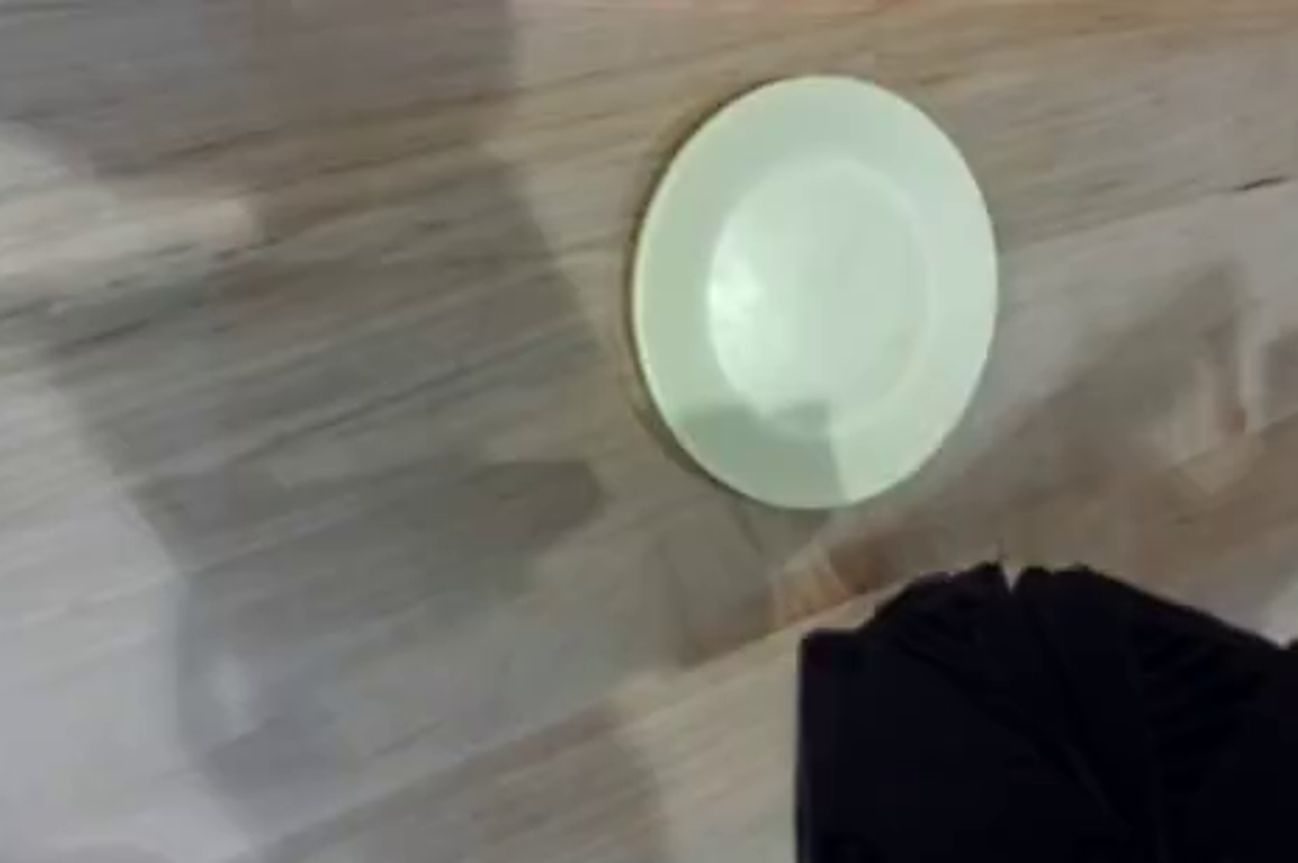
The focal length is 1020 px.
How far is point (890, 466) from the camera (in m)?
0.301
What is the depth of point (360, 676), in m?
0.249
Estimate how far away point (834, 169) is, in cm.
27.3
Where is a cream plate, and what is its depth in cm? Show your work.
Position in the image: (814, 312)
Opposite edges: (814, 79), (814, 505)
Span in pixels = 505 − 79 = 426 px
True span ≈ 11.3 cm
Depth = focal length × true span / span in pixels = 1020 × 11.3 / 426 = 27.1 cm
